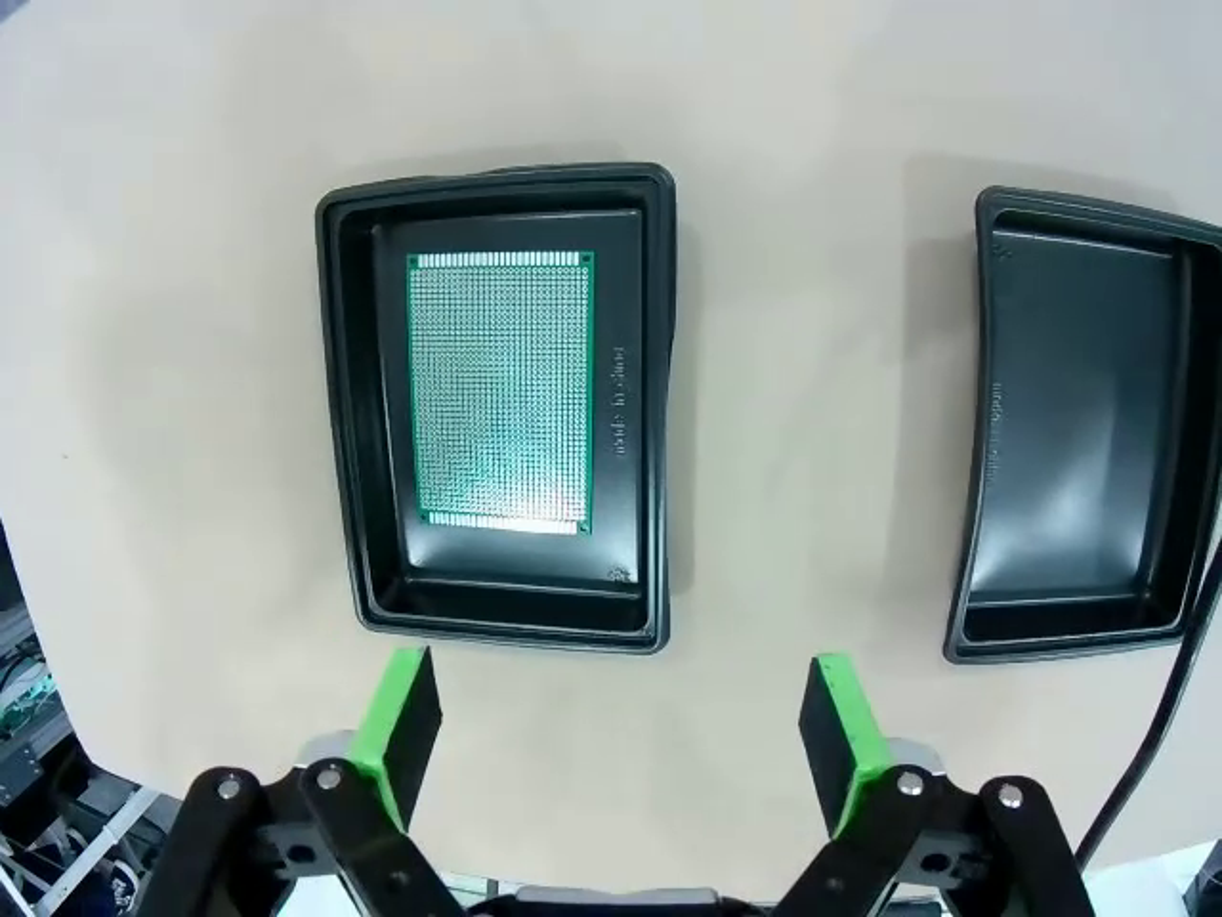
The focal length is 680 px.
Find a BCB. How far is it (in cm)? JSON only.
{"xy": [503, 394], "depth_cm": 28.3}
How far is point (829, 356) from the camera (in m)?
0.261
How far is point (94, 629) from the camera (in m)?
0.375
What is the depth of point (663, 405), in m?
0.246
